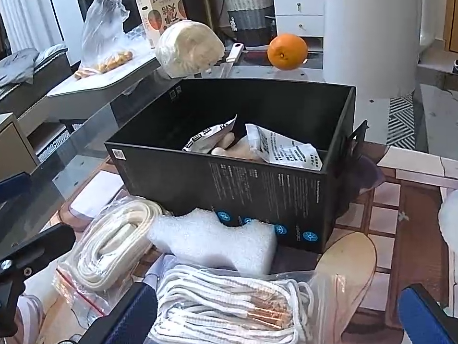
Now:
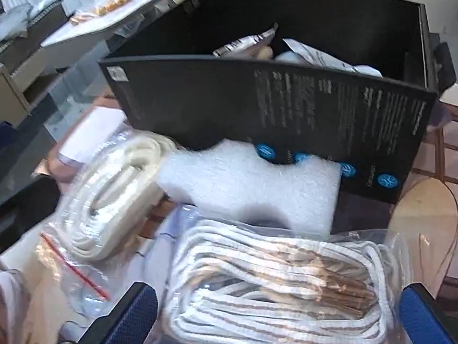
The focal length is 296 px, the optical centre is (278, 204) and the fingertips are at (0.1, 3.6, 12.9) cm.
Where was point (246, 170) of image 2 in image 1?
[208, 231]
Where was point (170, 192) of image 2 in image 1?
[157, 244]
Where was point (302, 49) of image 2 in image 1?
[254, 135]
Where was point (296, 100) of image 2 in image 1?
[237, 182]
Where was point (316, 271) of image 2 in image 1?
[250, 299]
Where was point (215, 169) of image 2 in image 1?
[187, 229]
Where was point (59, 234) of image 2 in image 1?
[72, 269]
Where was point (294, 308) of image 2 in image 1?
[233, 322]
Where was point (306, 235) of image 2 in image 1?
[246, 275]
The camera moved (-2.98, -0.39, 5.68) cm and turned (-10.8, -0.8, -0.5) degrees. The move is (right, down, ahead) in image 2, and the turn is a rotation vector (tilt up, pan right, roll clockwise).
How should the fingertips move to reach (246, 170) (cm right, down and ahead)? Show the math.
Match in image 1: (208, 231)
Lens distortion: small
With the camera's turn undone = (208, 231) rotated by (10.8, 0.8, 0.5) degrees = (212, 174)
Disparity in x = 212 - 246 = -34 px
Pixels from centre = 212 - 278 = -66 px
Depth = (focal length * move right - pixels from centre * move ahead) / disparity = (296 * (-2.98) - (-66) * 5.68) / (-34) = (-882.08 - (-374.88)) / (-34) = -507.2 / (-34) = 14.9 cm
Right of the camera = (x - centre x) * depth / focal length = (246 - 278) * 14.9 / 296 = -1.6 cm
Down from the camera = (y - centre y) * depth / focal length = (170 - 204) * 14.9 / 296 = -1.7 cm
Offset = (right, down, depth) - fingertips = (-1.6, -1.7, 14.9) - (0.1, 3.6, 12.9) = (-1.7, -5.3, 2.0) cm
Is that point where the fingertips would close? no
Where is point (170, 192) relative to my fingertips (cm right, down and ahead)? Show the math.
Match in image 1: (157, 244)
Lens distortion: small
With the camera's turn undone = (157, 244) rotated by (10.8, 0.8, 0.5) degrees = (163, 187)
Disparity in x = 163 - 170 = -7 px, too small to triangulate
Estimated depth: about 14.8 cm
Right of the camera: about -5.7 cm
Down from the camera: about -0.7 cm
Offset = (right, down, depth) - fingertips = (-5.7, -0.7, 14.8) - (0.1, 3.6, 12.9) = (-5.8, -4.3, 1.9) cm
Is that point where the fingertips would close? no
